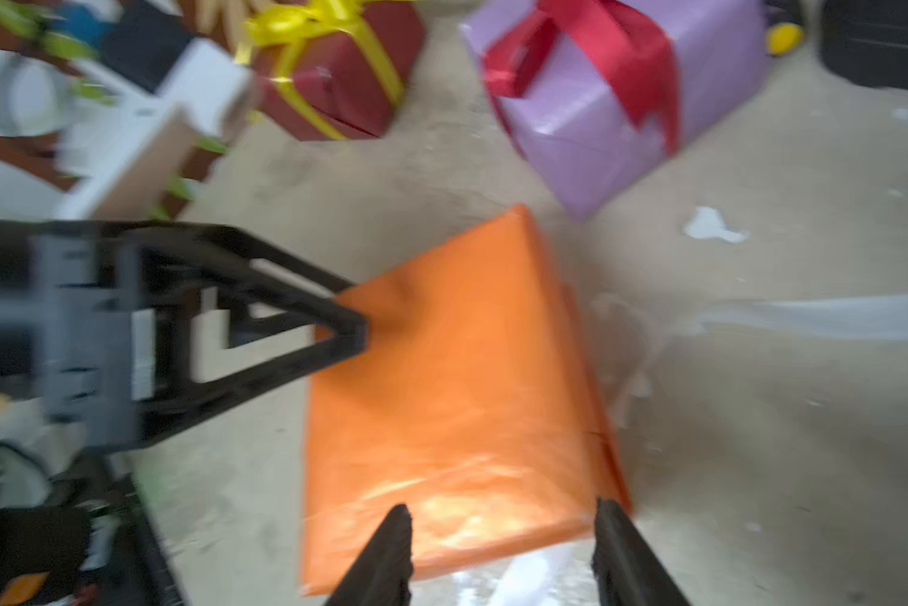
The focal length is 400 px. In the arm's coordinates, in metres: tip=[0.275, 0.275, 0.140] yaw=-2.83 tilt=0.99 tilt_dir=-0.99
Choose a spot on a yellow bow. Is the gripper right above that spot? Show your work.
Yellow bow: at (285, 27)
Going straight down, the gripper lands at: (560, 523)
Error right in the picture ≈ -0.237 m
Error up in the picture ≈ 0.380 m
Picture right, in the arm's axes = (cos(yaw), sin(yaw)) = (cos(-2.83), sin(-2.83)) = (-0.952, -0.307)
Picture up, in the arm's axes = (-sin(yaw), cos(yaw)) = (0.307, -0.952)
Move = error right * picture right + error up * picture up = -0.237 * (-0.952, -0.307) + 0.380 * (0.307, -0.952) = (0.342, -0.289) m
Target = tip + move = (0.275, 0.275) + (0.342, -0.289) = (0.617, -0.014) m
Length of the move = sqrt(0.342^2 + (-0.289)^2) = 0.448 m
Lined up (within 0.02 m)? 0.448 >= 0.02, so no
